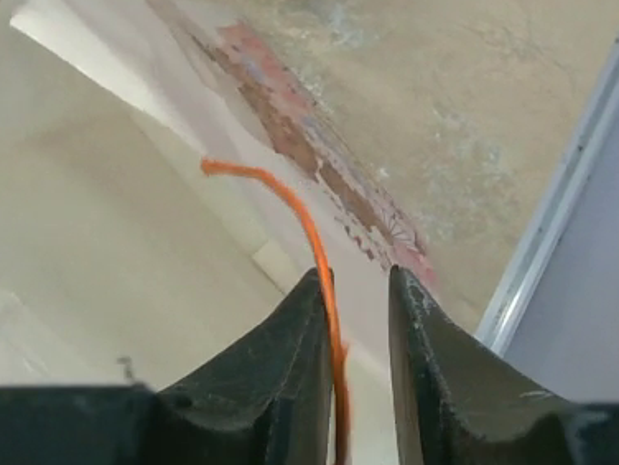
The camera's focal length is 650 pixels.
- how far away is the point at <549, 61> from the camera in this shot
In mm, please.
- I'd say 536 millimetres.
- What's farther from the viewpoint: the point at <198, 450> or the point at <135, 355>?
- Farther: the point at <135, 355>
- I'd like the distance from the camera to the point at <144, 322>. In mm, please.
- Its depth is about 483 millimetres.
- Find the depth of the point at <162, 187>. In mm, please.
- It's 484 millimetres away.
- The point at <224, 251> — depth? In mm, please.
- The point at <224, 251> sits about 492 millimetres away.
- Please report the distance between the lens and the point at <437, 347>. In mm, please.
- I'd estimate 95 millimetres.
